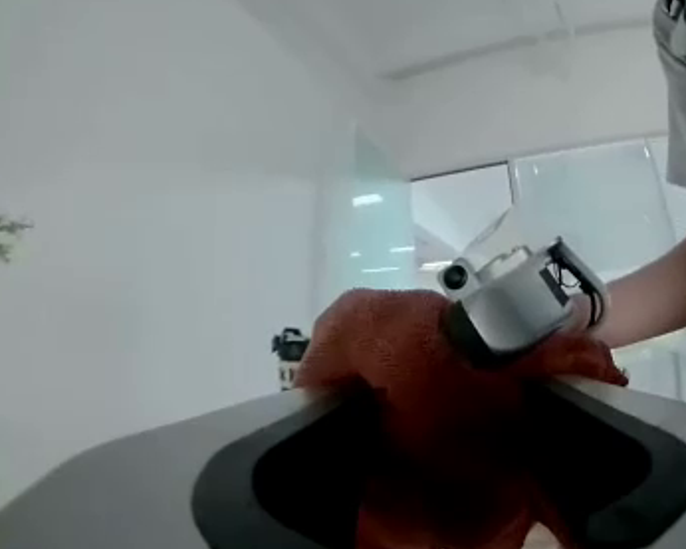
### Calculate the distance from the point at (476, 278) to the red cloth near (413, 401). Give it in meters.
They're about 0.13 meters apart.

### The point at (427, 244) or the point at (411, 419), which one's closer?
I'd say the point at (411, 419).

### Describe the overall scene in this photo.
A low, upward-tilted view shows a bright room with pale walls, a white ceiling and glass panels reflecting lights. In the foreground, a reddish-brown fabric item sits between two dark-edged gripper fingers, with a silver and black device just above it. A person's bare forearm comes in from the right, and a bit of greenery shows at the left edge.

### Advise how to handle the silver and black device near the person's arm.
Handle it gently and avoid pulling on its exposed wires or touching the round lens-like part.

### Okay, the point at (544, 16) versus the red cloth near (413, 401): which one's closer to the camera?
The red cloth near (413, 401) is closer.

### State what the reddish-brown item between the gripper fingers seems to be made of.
It seems to be made of a soft, textured fabric.

